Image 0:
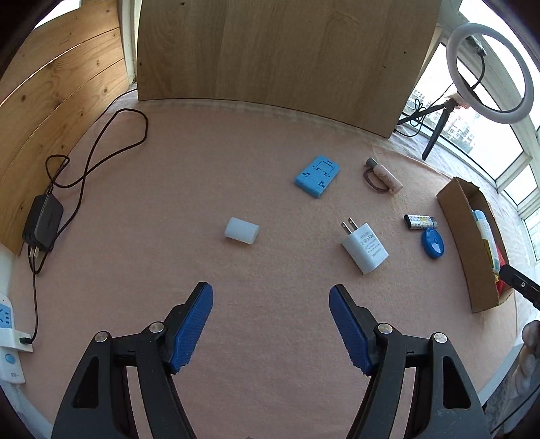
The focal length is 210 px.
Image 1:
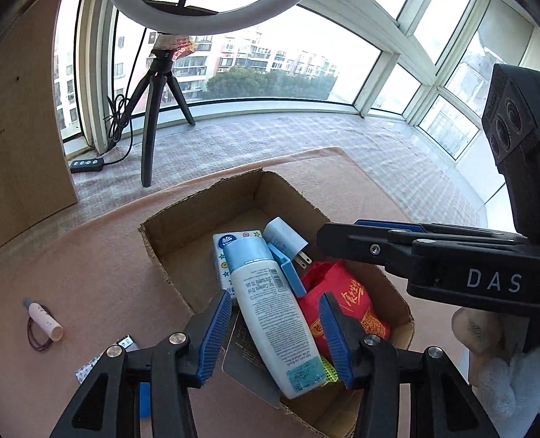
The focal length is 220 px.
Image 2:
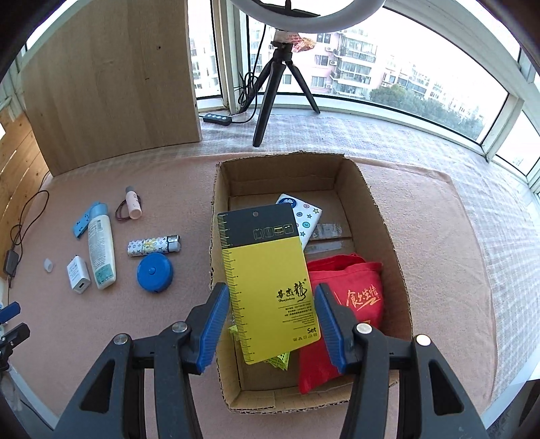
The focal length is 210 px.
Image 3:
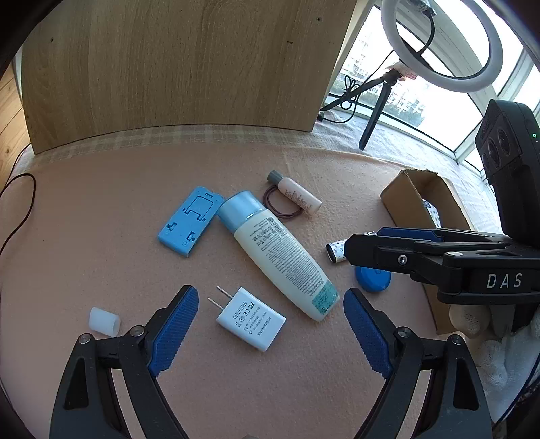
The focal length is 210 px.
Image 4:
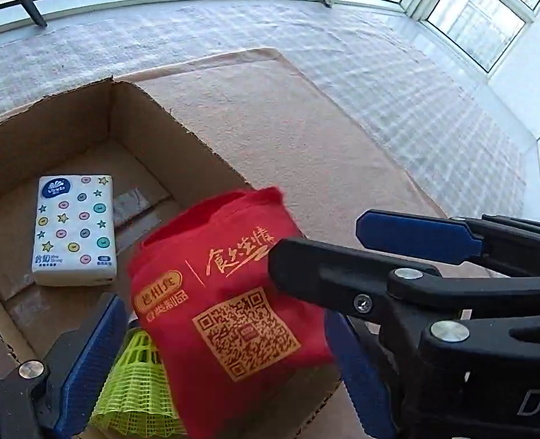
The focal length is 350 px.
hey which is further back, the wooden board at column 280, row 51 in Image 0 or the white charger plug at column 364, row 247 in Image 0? The wooden board
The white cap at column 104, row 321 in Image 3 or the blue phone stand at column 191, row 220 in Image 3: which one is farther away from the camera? The blue phone stand
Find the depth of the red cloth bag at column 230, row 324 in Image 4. 0.11 m
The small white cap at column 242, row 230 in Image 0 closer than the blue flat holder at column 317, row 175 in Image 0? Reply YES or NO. YES
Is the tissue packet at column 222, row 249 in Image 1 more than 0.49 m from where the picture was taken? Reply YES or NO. NO
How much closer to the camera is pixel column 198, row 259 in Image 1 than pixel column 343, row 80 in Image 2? 0.14 m
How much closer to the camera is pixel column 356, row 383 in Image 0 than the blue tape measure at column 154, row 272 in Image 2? 0.07 m
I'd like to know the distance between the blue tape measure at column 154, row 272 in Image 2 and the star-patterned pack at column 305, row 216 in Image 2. 0.19 m
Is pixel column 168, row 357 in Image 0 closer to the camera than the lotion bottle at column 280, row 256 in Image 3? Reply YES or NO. YES
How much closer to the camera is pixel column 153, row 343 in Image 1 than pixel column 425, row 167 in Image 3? 0.28 m
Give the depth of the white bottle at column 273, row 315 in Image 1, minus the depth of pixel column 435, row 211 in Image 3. -0.12 m
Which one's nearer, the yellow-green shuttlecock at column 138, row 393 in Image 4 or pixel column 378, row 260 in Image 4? Pixel column 378, row 260 in Image 4
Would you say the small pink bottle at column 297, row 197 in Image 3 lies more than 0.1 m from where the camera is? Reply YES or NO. YES
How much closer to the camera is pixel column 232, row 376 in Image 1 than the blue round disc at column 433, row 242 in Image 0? 0.13 m
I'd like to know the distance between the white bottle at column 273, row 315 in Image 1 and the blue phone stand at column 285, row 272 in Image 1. 0.04 m
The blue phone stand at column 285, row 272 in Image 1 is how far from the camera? 0.18 m
